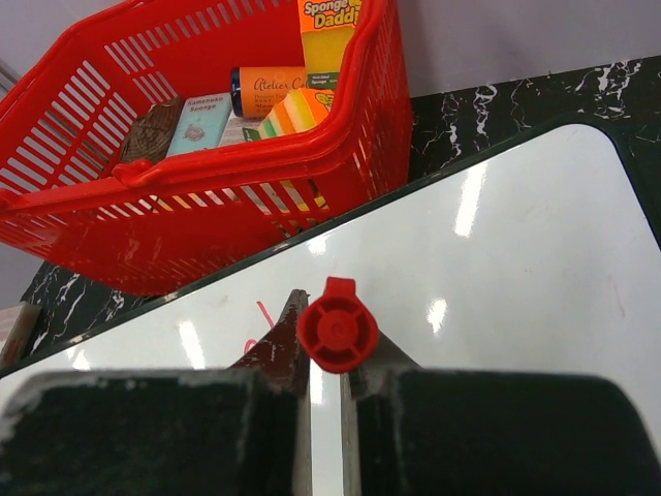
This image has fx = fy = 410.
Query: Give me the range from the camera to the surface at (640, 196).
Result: 189 mm
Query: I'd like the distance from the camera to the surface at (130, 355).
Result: 251 mm
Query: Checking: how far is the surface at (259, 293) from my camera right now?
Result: 233 mm
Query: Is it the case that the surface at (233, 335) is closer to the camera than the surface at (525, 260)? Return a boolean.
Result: False
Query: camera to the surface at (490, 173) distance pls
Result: 208 mm
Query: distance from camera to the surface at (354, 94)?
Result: 218 mm
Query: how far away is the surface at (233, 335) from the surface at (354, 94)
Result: 151 mm
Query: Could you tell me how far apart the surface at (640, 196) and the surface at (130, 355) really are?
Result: 294 mm
